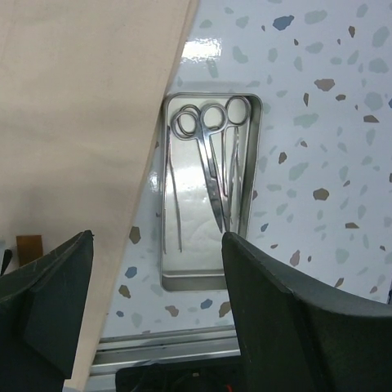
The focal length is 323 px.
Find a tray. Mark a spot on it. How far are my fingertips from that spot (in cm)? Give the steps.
Where the fingertips would meet: at (156, 239), depth ≈ 14.9 cm
Tray: at (198, 265), depth ≈ 36.2 cm
Ahead = object depth − fingertip depth = 36.2 − 14.9 = 21.3 cm
Right of the fingertips ≈ 4.5 cm
Down from the fingertips ≈ 5.4 cm
Total distance = √(ahead² + right² + down²) = √(21.3² + 4.5² + 5.4²) = 22.4 cm
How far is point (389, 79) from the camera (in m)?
0.315
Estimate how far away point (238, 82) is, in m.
0.303
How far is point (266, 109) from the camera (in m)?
0.313
